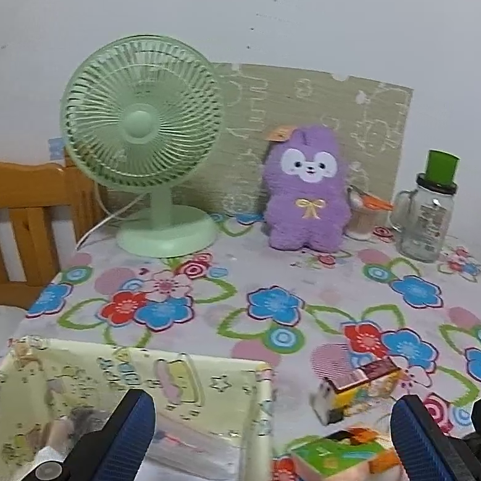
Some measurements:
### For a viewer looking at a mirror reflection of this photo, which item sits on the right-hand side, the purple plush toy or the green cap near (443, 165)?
The purple plush toy.

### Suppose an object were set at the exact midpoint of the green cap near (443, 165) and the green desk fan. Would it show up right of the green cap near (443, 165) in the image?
No.

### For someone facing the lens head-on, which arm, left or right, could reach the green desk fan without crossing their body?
Right.

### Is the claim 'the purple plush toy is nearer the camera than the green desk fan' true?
No.

